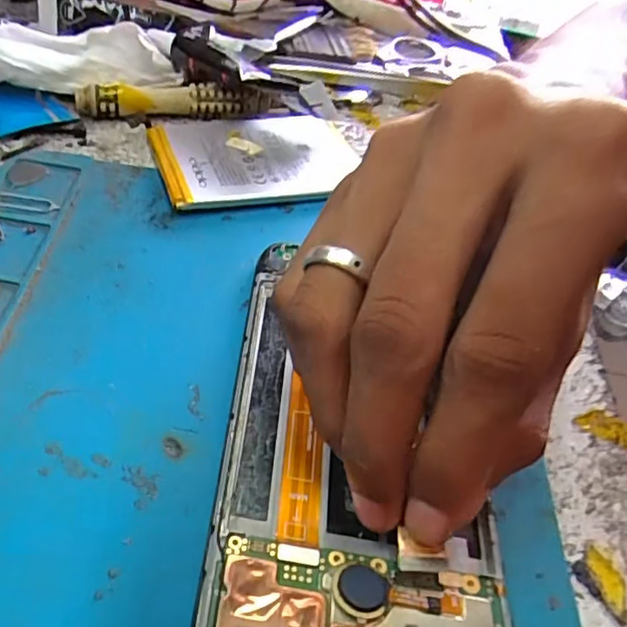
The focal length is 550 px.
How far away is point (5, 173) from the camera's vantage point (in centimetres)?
21.4

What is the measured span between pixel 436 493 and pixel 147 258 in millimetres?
129

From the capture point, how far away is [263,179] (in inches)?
9.19

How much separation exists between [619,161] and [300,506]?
97 mm

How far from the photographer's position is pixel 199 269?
7.78 inches

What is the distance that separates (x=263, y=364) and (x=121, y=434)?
1.87 inches

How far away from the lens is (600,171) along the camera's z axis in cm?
11.1

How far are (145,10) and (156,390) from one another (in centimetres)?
22.4

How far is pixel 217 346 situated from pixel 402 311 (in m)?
0.08

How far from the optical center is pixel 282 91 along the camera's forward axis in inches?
9.85

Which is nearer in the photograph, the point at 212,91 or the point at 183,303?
the point at 183,303

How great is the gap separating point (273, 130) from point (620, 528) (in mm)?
203

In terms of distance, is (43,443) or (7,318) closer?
(43,443)

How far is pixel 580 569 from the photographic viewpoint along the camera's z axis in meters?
0.15

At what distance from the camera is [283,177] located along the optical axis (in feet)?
0.79

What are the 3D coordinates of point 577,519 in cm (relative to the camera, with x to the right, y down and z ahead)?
(7.1, 5.8, 15.7)

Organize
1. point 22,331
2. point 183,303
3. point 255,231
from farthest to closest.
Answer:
1. point 255,231
2. point 183,303
3. point 22,331

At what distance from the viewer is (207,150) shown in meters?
0.24

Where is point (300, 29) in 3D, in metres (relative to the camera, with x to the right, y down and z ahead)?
(-0.011, -0.150, 0.328)

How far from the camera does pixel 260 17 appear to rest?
338mm

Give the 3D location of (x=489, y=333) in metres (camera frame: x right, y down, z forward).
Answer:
(0.032, 0.005, 0.109)

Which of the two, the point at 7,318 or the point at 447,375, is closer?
the point at 447,375

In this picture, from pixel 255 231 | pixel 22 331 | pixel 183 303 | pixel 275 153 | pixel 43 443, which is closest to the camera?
pixel 43 443
